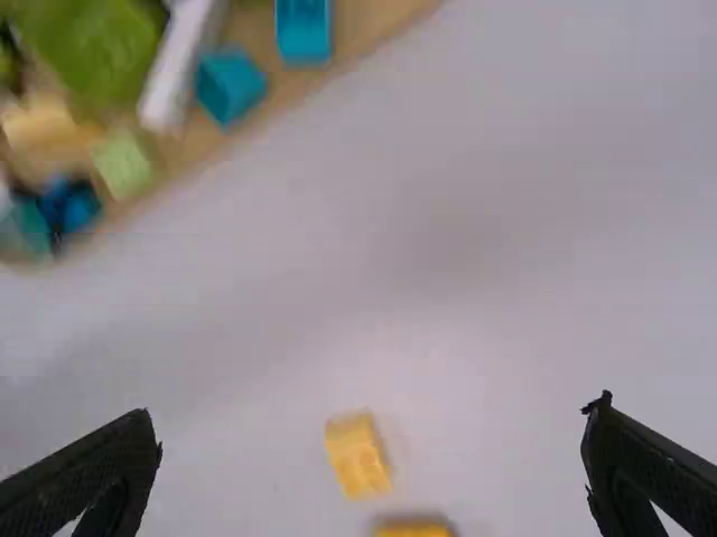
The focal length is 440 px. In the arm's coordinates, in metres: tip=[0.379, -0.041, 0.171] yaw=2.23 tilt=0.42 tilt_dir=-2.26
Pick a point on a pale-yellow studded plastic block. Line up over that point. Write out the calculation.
Pale-yellow studded plastic block: pixel (354, 450)
Where the gripper would land: (399, 311)
Gap right in the picture ≈ -0.030 m
Gap up in the picture ≈ -0.093 m
Picture right, in the arm's axes = (cos(yaw), sin(yaw)) = (cos(2.23), sin(2.23)) = (-0.612, 0.790)
Picture up, in the arm's axes = (-sin(yaw), cos(yaw)) = (-0.790, -0.612)
Move = gap right * picture right + gap up * picture up = -0.030 * (-0.612, 0.790) + (-0.093) * (-0.790, -0.612) = (0.092, 0.033) m
New position = tip + move = (0.379, -0.041) + (0.092, 0.033) = (0.471, -0.008) m
Length of the move = sqrt(0.092^2 + 0.033^2) = 0.098 m
Lined up already (within 0.02 m)? 0.098 >= 0.02, so no
